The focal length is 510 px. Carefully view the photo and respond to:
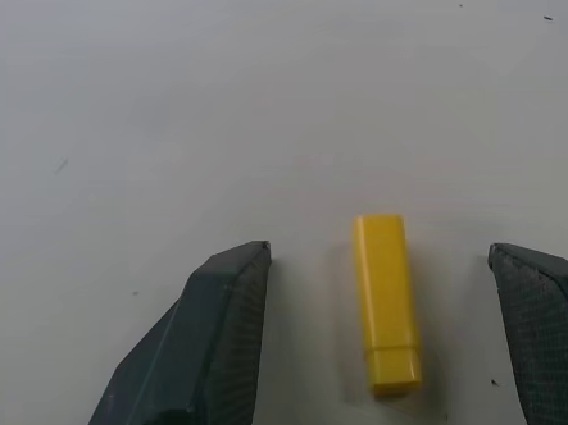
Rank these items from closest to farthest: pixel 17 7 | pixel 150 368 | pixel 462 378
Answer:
pixel 150 368, pixel 462 378, pixel 17 7

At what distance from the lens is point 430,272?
0.326ft

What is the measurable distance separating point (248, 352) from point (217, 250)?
27mm

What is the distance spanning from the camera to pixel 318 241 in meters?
0.105

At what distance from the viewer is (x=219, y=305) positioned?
0.239 feet

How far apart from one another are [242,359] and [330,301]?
0.080 feet

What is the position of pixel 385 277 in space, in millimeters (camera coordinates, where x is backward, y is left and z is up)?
(-91, -18, -12)

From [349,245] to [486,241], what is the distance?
1.10 inches

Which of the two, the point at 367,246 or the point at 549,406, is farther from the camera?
the point at 367,246

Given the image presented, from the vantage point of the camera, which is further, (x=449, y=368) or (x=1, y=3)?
(x=1, y=3)

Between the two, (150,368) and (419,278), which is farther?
(419,278)

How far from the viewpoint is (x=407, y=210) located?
10.7 centimetres

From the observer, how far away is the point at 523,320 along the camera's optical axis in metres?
0.087

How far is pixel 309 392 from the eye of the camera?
0.299 feet

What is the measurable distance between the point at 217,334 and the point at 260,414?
0.030 m

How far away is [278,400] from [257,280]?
0.86 inches

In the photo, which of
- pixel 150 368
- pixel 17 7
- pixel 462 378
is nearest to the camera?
pixel 150 368

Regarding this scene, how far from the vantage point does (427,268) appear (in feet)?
0.328

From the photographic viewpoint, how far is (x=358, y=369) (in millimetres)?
92

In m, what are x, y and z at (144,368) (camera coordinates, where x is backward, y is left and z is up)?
(-0.066, 0.018, -0.020)

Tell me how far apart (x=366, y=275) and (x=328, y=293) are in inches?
0.44

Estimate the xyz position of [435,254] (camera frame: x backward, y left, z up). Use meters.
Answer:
(-0.101, -0.031, -0.008)

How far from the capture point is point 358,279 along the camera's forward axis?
9.3cm
